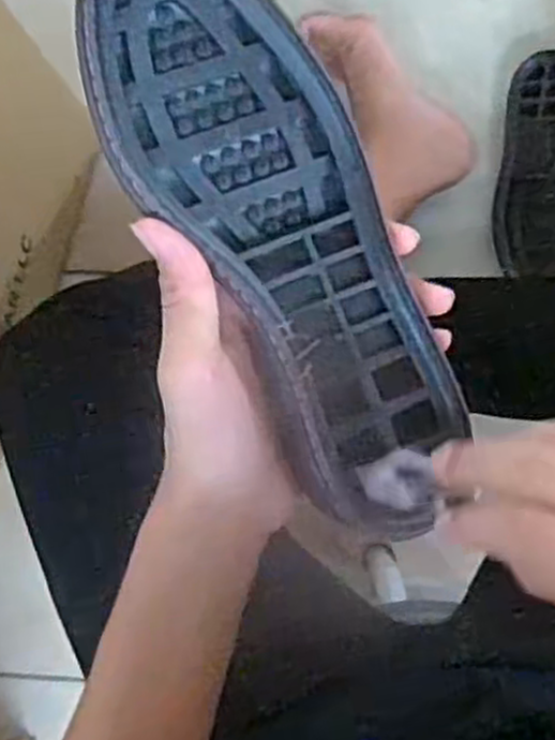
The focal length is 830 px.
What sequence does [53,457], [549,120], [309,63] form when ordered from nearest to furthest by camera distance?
[309,63] → [53,457] → [549,120]

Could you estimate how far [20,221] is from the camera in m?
0.689

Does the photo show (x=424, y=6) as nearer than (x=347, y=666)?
No

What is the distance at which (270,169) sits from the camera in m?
0.338

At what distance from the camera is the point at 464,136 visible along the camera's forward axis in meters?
0.851

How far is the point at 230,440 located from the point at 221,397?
17 mm

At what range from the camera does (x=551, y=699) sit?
0.430 meters

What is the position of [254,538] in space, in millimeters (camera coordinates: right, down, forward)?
(-9, 69, 351)

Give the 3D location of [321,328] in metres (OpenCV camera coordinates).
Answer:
(0.018, -0.017, 0.335)

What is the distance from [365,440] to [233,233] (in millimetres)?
99

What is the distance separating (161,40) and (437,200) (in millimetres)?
591

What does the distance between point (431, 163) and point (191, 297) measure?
1.950ft

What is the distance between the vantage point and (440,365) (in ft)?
1.126

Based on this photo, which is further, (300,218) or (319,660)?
(319,660)

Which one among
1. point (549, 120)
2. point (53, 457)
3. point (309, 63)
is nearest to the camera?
point (309, 63)

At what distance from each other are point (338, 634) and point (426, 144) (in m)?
0.554

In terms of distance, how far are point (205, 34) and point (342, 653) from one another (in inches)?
11.93

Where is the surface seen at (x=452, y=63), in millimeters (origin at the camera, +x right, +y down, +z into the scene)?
(195, -341, 905)

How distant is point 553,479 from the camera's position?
263mm

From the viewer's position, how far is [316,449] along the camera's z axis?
0.326 meters

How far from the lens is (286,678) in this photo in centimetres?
42.6

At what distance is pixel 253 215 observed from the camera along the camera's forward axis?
33.8 centimetres

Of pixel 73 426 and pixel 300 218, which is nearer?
pixel 300 218
